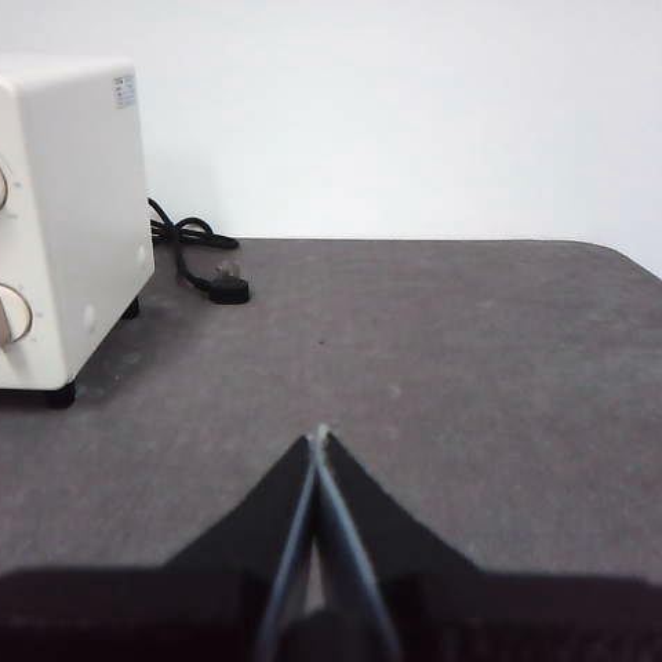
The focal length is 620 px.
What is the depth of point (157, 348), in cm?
49.2
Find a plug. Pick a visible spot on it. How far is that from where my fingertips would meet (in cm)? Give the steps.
Where the fingertips would meet: at (320, 449), depth ≈ 13.4 cm
Plug: at (229, 290), depth ≈ 57.3 cm
Ahead = object depth - fingertip depth = 57.3 - 13.4 = 43.9 cm
Right of the fingertips ≈ -8.5 cm
Down from the fingertips ≈ -6.2 cm
Distance = sqrt(ahead^2 + right^2 + down^2) = sqrt(43.9^2 + (-8.5)^2 + (-6.2)^2) = 45.1 cm
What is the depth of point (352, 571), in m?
0.087
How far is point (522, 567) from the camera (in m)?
0.301
